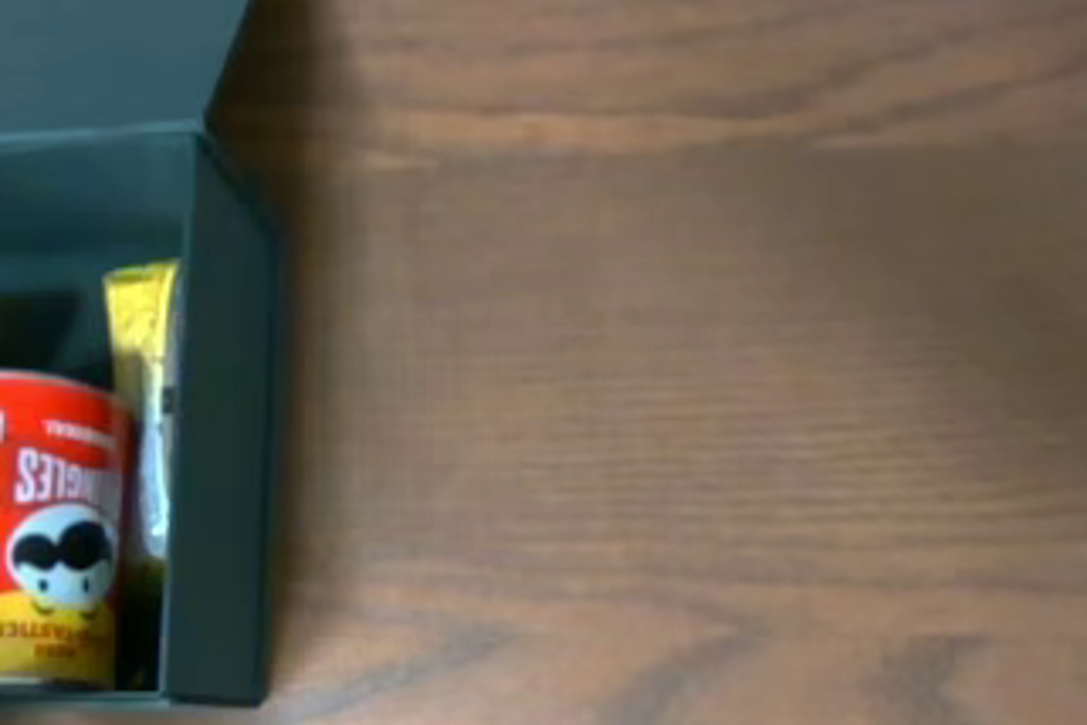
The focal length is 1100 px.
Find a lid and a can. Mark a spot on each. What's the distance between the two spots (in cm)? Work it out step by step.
Lid: pixel (15, 11), depth ≈ 38.3 cm
Can: pixel (22, 459), depth ≈ 35.0 cm
Gap in the image plane ≈ 15.9 cm
Depth gap = 38.3 - 35.0 = 3.3 cm
Straight-line distance = √(gap in the image plane² + depth gap²) = √(15.9² + 3.3²) = 16.2 cm
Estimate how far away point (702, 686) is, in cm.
37.2
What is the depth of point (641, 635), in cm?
37.7
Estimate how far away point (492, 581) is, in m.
0.387
